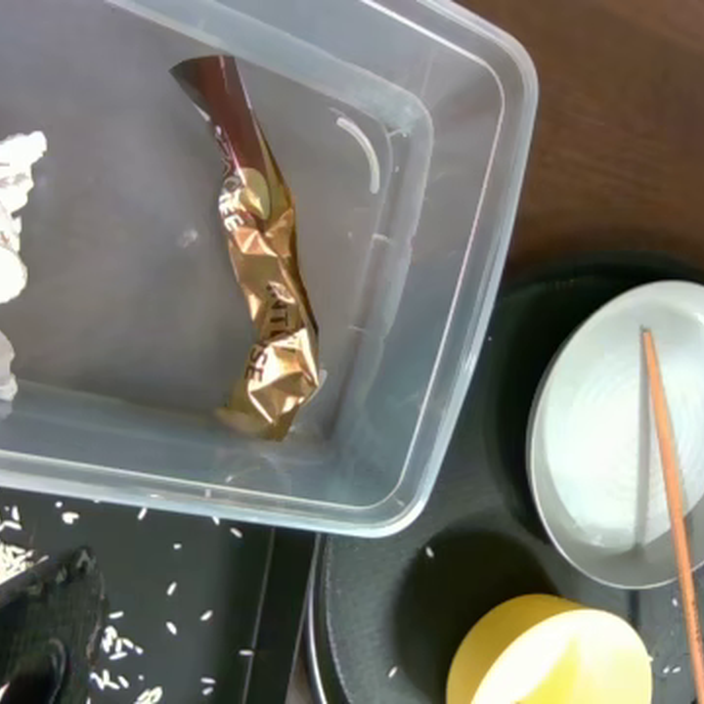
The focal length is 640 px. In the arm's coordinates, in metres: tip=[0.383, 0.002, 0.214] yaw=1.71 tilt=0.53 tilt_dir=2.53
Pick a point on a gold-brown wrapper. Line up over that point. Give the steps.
Gold-brown wrapper: pixel (280, 382)
Where the gripper would land: (247, 396)
Gap right in the image ≈ 0.014 m
Gap up in the image ≈ 0.006 m
Image right, in the arm's axes = (cos(yaw), sin(yaw)) = (cos(1.71), sin(1.71)) = (-0.139, 0.990)
Image up, in the arm's axes = (-sin(yaw), cos(yaw)) = (-0.990, -0.139)
Move = gap right * image right + gap up * image up = 0.014 * (-0.139, 0.990) + 0.006 * (-0.990, -0.139) = (-0.008, 0.013) m
New position = tip + move = (0.383, 0.002) + (-0.008, 0.013) = (0.375, 0.015) m
Length of the move = sqrt((-0.008)^2 + 0.013^2) = 0.015 m
Lined up before the move (within 0.02 m)? 0.015 < 0.02, so yes
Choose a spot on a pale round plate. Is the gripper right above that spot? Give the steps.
Pale round plate: pixel (597, 478)
Where the gripper would land: (247, 396)
Gap right in the image ≈ 0.210 m
Gap up in the image ≈ -0.063 m
Image right, in the arm's axes = (cos(yaw), sin(yaw)) = (cos(1.71), sin(1.71)) = (-0.139, 0.990)
Image up, in the arm's axes = (-sin(yaw), cos(yaw)) = (-0.990, -0.139)
Move = gap right * image right + gap up * image up = 0.210 * (-0.139, 0.990) + (-0.063) * (-0.990, -0.139) = (0.033, 0.217) m
New position = tip + move = (0.383, 0.002) + (0.033, 0.217) = (0.416, 0.219) m
Length of the move = sqrt(0.033^2 + 0.217^2) = 0.219 m
Lined up (within 0.02 m)? 0.219 >= 0.02, so no
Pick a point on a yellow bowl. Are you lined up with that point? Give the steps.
Yellow bowl: pixel (554, 654)
Where the gripper would land: (247, 396)
Gap right in the image ≈ 0.184 m
Gap up in the image ≈ -0.170 m
Image right, in the arm's axes = (cos(yaw), sin(yaw)) = (cos(1.71), sin(1.71)) = (-0.139, 0.990)
Image up, in the arm's axes = (-sin(yaw), cos(yaw)) = (-0.990, -0.139)
Move = gap right * image right + gap up * image up = 0.184 * (-0.139, 0.990) + (-0.170) * (-0.990, -0.139) = (0.143, 0.206) m
New position = tip + move = (0.383, 0.002) + (0.143, 0.206) = (0.526, 0.208) m
Length of the move = sqrt(0.143^2 + 0.206^2) = 0.251 m
Lined up (within 0.02 m)? 0.251 >= 0.02, so no
